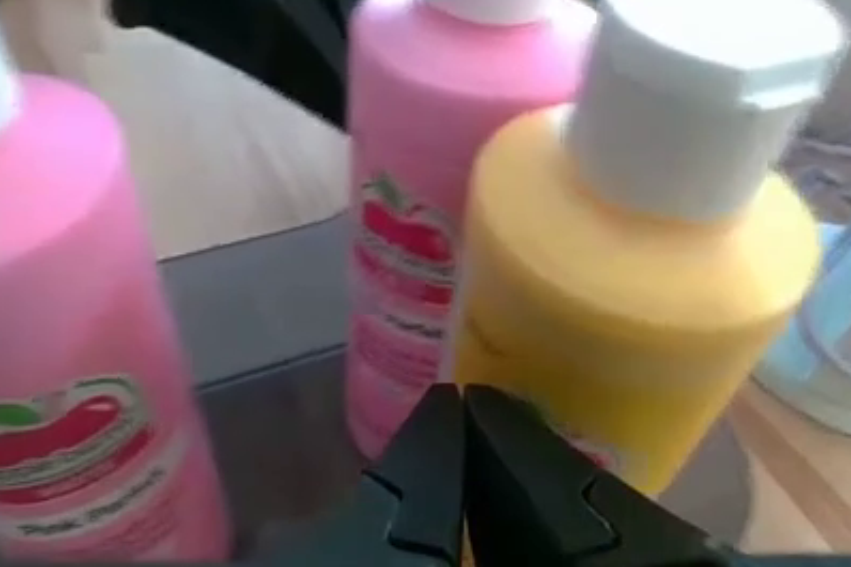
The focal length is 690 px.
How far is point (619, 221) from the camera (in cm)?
8.5
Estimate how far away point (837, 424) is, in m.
0.234
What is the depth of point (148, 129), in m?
0.336
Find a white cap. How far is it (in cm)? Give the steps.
Pixel: (721, 43)
Edges: (593, 60), (800, 123)
Span in pixels = √((800 - 593)² + (123 - 60)²) = 216 px
Physical span ≈ 2.3 cm
Distance from the camera = focal length × physical span / span in pixels = 690 × 2.3 / 216 = 7.3 cm
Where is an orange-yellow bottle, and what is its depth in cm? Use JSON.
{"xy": [640, 257], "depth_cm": 8.2}
